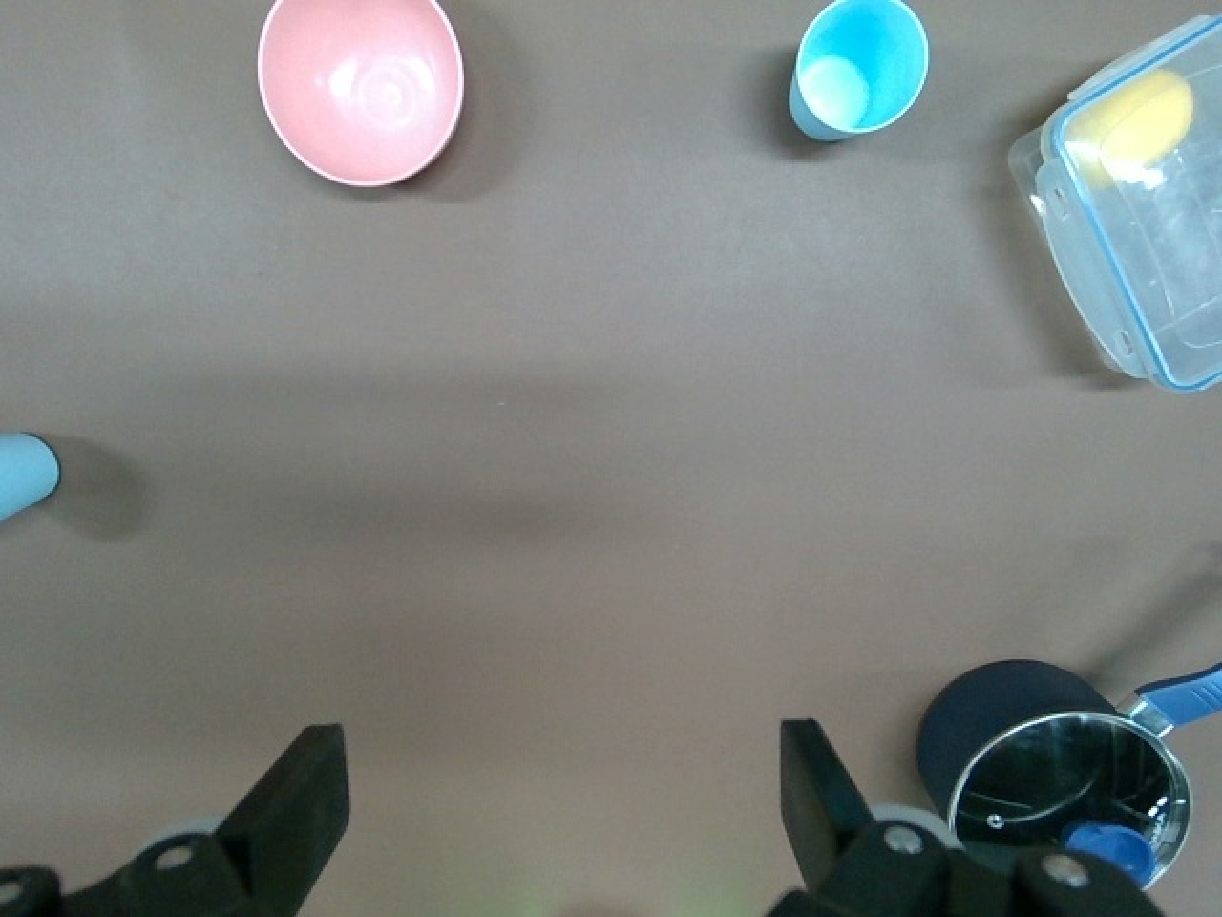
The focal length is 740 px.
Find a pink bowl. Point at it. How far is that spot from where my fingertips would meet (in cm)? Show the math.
Where the fingertips would meet: at (566, 730), depth ≈ 16.4 cm
Pink bowl: at (363, 88), depth ≈ 51.4 cm
Forward = object depth - fingertip depth = 51.4 - 16.4 = 35.0 cm
Right of the fingertips ≈ -16.6 cm
Down from the fingertips ≈ -32.1 cm
Distance = √(forward² + right² + down²) = √(35.0² + (-16.6)² + (-32.1)²) = 50.3 cm
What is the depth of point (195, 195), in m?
0.55
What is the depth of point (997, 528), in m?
0.57
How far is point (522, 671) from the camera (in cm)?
62.4
